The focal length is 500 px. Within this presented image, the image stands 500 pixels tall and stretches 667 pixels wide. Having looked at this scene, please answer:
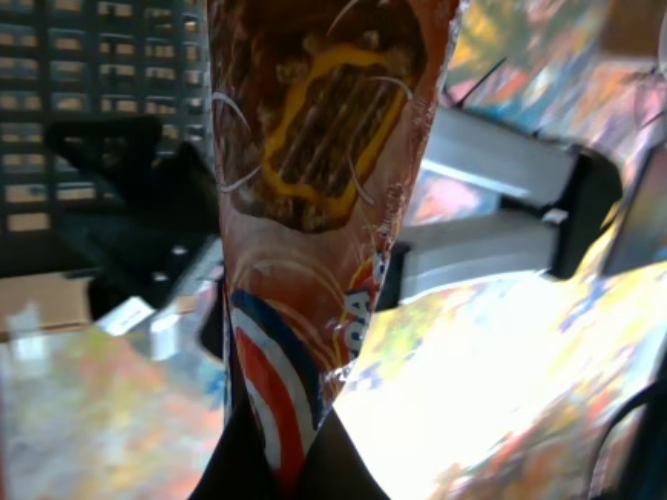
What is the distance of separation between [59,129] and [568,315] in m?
2.074

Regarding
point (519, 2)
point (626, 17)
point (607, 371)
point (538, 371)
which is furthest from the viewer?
point (607, 371)

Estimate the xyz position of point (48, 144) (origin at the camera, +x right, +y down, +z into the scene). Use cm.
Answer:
(-18.4, -6.8, 29.9)

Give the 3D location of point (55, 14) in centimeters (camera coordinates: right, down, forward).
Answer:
(-20.2, -17.2, 33.4)

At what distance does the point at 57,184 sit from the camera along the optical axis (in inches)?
14.33

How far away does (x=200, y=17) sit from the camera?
0.403 metres

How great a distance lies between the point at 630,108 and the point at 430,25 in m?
1.790

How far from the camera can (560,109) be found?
1477 mm

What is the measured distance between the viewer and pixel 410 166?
0.303ft

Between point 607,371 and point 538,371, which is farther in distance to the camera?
point 607,371

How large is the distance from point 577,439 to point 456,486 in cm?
80.7

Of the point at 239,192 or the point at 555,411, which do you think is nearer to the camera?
the point at 239,192

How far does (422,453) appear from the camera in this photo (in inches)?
72.45

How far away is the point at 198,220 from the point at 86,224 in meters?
0.060

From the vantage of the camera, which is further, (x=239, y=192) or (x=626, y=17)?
(x=626, y=17)

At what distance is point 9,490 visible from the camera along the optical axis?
909 mm

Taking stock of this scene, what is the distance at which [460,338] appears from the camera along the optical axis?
169.8cm

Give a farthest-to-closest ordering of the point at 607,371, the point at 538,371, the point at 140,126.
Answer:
the point at 607,371 > the point at 538,371 > the point at 140,126

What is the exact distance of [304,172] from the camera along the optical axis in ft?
0.272

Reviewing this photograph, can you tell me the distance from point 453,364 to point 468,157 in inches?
55.58

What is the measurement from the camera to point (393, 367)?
1561mm

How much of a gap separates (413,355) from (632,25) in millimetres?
1086

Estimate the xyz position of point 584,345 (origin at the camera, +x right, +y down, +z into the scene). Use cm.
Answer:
(103.2, 39.6, 220.9)
